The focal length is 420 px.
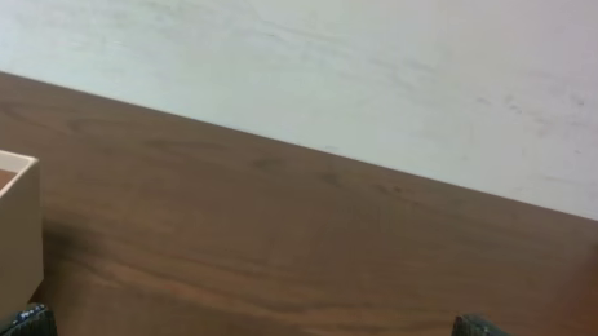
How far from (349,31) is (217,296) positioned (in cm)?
38.5

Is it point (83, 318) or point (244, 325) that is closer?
point (83, 318)

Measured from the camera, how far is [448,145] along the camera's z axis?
24.89 inches

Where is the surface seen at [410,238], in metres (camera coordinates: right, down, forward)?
(0.124, 0.080, 0.487)

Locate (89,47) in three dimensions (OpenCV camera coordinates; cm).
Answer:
(-28.7, -16.7, 55.4)

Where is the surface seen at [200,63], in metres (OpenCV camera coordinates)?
(-0.135, -0.142, 0.570)

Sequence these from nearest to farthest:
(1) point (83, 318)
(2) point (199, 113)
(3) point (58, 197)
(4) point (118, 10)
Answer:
(1) point (83, 318) < (3) point (58, 197) < (4) point (118, 10) < (2) point (199, 113)

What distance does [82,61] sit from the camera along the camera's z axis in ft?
1.844

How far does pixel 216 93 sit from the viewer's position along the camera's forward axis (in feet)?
1.930

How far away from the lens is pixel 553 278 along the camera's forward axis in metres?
0.499

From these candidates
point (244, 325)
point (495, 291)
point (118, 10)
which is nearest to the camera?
point (244, 325)

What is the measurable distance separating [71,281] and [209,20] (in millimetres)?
379

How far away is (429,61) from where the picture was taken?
579 mm

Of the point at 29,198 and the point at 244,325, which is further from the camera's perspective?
the point at 244,325

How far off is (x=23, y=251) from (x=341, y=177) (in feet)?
1.323

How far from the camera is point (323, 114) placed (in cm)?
60.7

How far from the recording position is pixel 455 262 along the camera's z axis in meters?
0.468

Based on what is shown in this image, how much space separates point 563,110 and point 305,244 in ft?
1.408

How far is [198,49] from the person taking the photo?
561 millimetres

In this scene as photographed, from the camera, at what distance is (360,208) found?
20.29 inches

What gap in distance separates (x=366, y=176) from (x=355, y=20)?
0.674ft

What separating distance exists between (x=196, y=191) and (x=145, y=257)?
121mm

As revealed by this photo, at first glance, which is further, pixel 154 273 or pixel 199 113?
pixel 199 113
